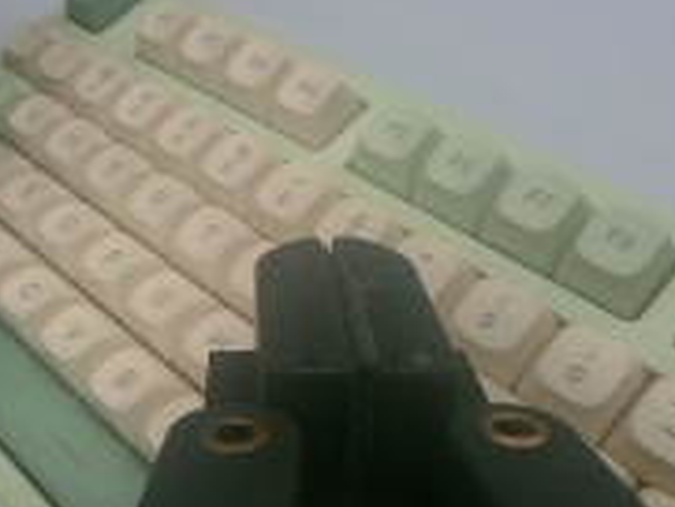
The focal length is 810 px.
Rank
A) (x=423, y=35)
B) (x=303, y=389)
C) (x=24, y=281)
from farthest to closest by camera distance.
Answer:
(x=423, y=35) > (x=24, y=281) > (x=303, y=389)

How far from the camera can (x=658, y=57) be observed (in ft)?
0.847

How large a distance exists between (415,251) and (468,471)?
10.5 cm

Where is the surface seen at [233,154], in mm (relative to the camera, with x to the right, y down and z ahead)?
(-26, -24, 199)

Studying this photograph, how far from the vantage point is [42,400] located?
0.168 m

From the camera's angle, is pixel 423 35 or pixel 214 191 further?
pixel 423 35

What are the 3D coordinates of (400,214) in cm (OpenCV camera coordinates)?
(1.4, -0.9, 18.7)

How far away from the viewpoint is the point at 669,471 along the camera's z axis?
14.0cm

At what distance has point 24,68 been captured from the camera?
24.0 centimetres

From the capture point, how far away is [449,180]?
0.596 ft

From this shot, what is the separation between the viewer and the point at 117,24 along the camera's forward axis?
0.253 m

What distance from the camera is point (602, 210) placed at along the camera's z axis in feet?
0.552

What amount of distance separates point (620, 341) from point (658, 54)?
13.1 cm

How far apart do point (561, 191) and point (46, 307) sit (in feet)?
0.379

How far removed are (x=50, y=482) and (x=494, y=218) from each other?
10.7 centimetres

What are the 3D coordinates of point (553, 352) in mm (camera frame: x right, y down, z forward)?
(40, 19, 154)

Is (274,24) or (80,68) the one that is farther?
(274,24)

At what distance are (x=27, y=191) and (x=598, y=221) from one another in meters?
0.138

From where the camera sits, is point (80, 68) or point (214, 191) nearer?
point (214, 191)

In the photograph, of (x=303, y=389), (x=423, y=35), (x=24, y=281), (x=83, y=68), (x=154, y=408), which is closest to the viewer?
(x=303, y=389)

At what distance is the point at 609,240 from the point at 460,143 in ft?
0.132

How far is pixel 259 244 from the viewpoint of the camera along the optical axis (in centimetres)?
18.5

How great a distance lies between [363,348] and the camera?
0.084 meters
